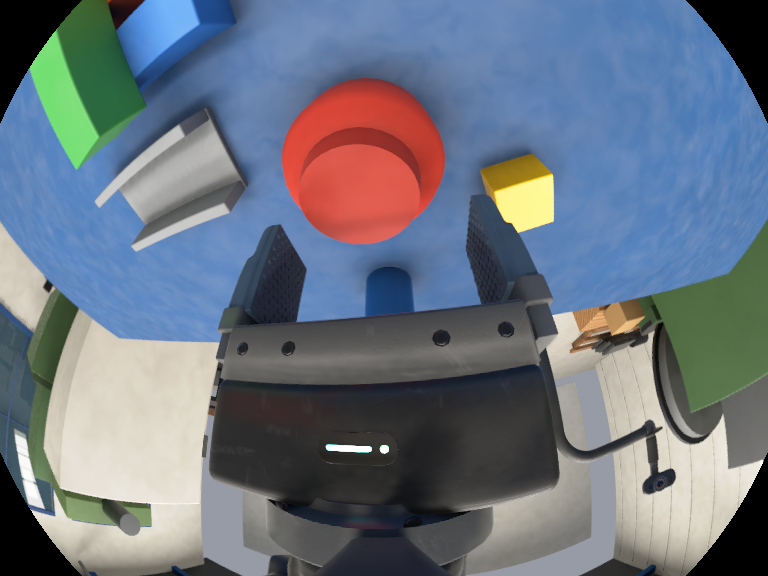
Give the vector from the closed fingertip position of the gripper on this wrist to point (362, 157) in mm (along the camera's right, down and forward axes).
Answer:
(-7, -34, -20)

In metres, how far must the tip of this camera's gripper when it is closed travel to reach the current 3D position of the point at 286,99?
0.14

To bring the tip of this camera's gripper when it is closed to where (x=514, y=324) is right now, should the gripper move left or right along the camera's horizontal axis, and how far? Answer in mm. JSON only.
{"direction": "right", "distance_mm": 38}

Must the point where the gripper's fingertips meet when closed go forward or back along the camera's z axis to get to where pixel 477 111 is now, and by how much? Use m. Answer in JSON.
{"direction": "forward", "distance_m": 0.028}

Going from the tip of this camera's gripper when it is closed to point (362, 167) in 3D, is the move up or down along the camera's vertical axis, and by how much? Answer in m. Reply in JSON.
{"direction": "up", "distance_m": 0.031}

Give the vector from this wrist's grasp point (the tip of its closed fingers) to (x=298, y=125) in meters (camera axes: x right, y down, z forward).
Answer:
(-0.045, -0.064, -0.012)

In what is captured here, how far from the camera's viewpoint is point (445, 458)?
0.147ft

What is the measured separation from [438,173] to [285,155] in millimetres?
94

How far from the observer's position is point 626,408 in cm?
345.2

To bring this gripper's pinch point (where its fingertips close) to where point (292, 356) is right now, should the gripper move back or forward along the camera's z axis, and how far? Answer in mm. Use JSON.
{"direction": "back", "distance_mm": 62}

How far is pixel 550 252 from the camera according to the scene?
0.940 feet

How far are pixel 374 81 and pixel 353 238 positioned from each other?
0.358 feet

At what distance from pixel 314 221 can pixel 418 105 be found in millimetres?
94

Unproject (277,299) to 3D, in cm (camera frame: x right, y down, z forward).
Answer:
(-5.0, 0.5, 11.1)

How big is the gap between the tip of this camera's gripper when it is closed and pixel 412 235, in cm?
14.8

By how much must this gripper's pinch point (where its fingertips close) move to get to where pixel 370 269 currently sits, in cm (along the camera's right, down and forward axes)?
(-1.4, 0.4, 18.7)

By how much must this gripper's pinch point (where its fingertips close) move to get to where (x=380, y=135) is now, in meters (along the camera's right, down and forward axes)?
(0.002, -0.048, -0.019)

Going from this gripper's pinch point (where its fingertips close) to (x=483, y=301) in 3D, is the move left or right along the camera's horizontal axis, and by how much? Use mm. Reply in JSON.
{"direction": "right", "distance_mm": 49}

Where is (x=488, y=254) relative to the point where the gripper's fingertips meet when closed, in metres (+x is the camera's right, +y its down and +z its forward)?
(0.045, 0.014, -0.035)

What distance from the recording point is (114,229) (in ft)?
0.71
